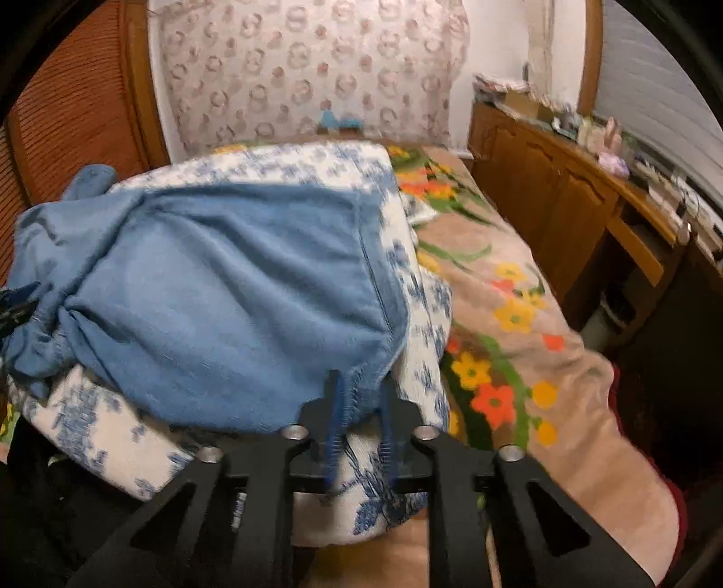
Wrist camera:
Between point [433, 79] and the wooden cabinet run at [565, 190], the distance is 1273 mm.
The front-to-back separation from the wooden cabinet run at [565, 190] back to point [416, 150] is 306 mm.
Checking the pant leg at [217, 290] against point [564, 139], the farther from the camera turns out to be point [564, 139].
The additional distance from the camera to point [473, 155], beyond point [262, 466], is 1673 mm.
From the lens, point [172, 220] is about 247 mm away.
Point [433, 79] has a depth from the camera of 1419 mm.
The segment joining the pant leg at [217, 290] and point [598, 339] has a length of 1333 mm.
